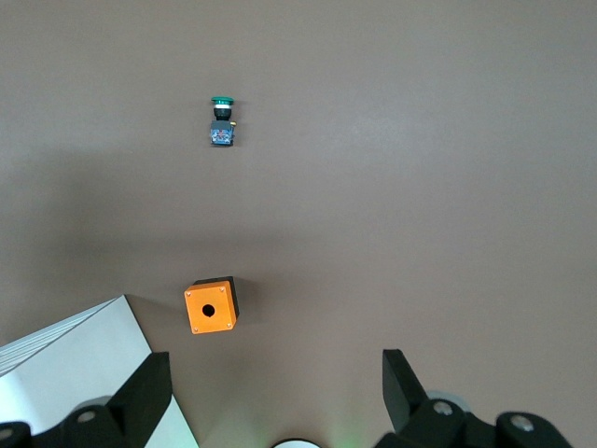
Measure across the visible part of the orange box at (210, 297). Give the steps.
Actual size ≈ 9.1 cm
Opposite edges: (208, 279), (215, 330)
Apparent size = sqrt((215 - 208)^2 + (330 - 279)^2) = 51 px
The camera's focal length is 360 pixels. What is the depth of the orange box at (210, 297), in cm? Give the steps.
Distance from the camera = focal length * actual size / apparent size = 360 * 9.1 / 51 = 64.2 cm
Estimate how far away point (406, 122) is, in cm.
62.5
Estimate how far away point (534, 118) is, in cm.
61.7
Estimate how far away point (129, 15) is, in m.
0.611
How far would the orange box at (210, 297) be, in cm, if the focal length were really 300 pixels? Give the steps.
Distance from the camera = focal length * actual size / apparent size = 300 * 9.1 / 51 = 53.5 cm
